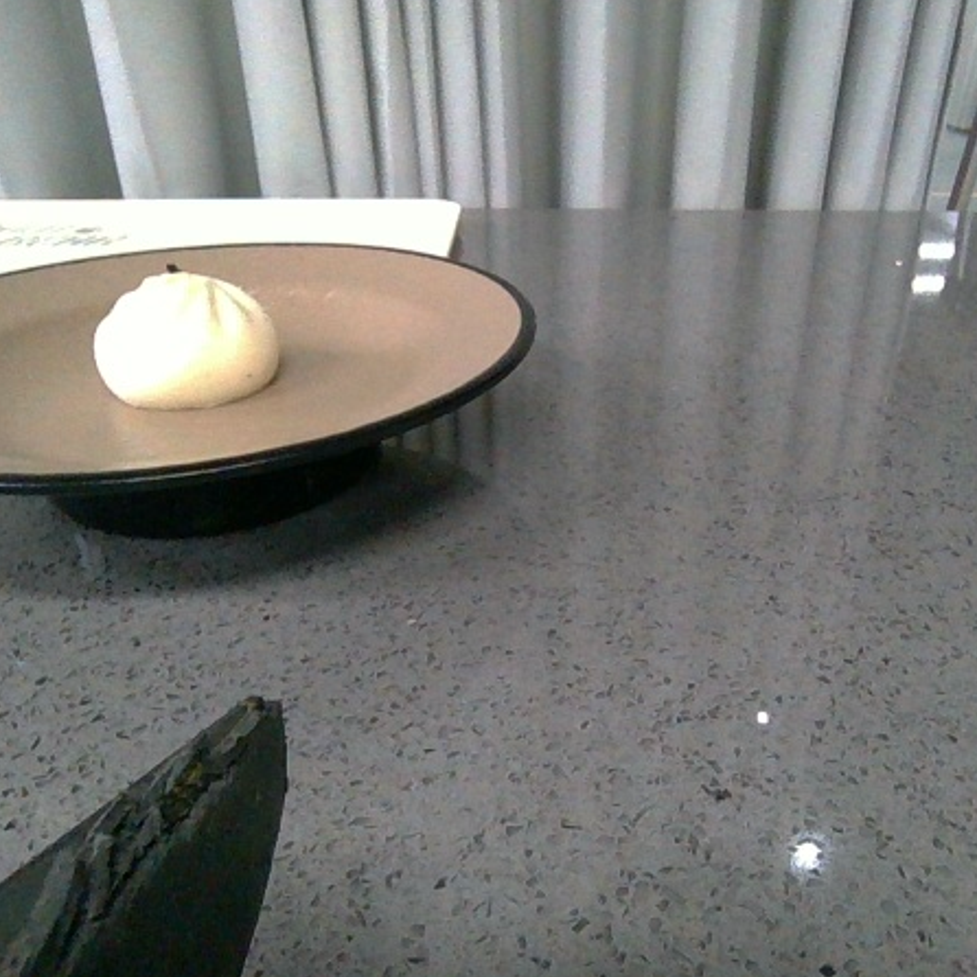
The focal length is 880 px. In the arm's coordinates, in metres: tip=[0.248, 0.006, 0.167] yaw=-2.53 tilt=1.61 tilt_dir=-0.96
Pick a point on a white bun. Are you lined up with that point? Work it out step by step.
White bun: pixel (185, 342)
Going straight down, the gripper lands: below the image
Error right in the image ≈ -0.124 m
Error up in the image ≈ 0.189 m
Image right, in the arm's axes = (cos(yaw), sin(yaw)) = (cos(-2.53), sin(-2.53)) = (-0.819, -0.574)
Image up, in the arm's axes = (-sin(yaw), cos(yaw)) = (0.574, -0.819)
Move = error right × image right + error up × image up = -0.124 × (-0.819, -0.574) + 0.189 × (0.574, -0.819) = (0.210, -0.084) m
Target = tip + move = (0.248, 0.006) + (0.210, -0.084) = (0.458, -0.078) m
Distance to move = √(0.210² + (-0.084)²) = 0.226 m
Lined up (within 0.02 m)? 0.226 ≥ 0.02, so no
